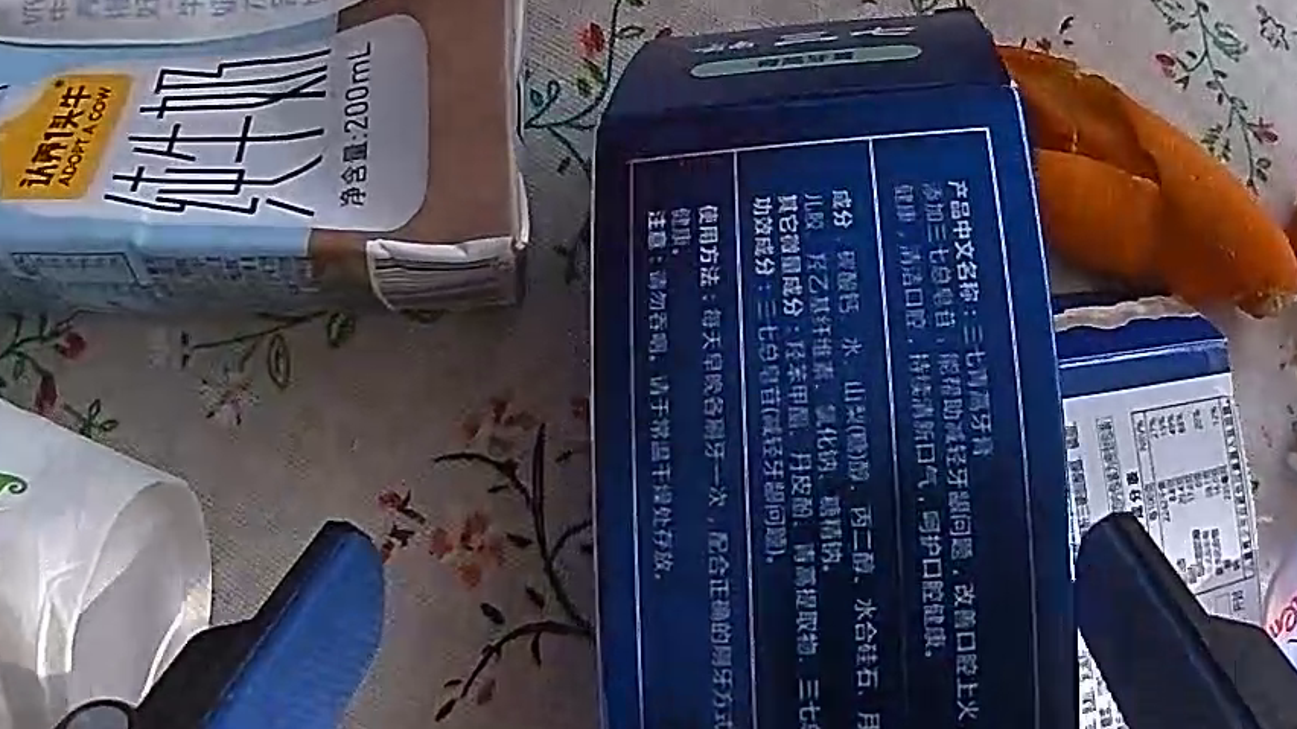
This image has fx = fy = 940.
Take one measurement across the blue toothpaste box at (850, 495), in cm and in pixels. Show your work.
Actual span ≈ 5.5 cm
Endpoints: (596, 509), (1062, 485)
Span in the image = √((1062 − 596)² + (509 − 485)²) = 467 px
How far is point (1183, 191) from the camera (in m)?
0.162
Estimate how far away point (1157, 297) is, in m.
0.168
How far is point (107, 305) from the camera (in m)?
0.120
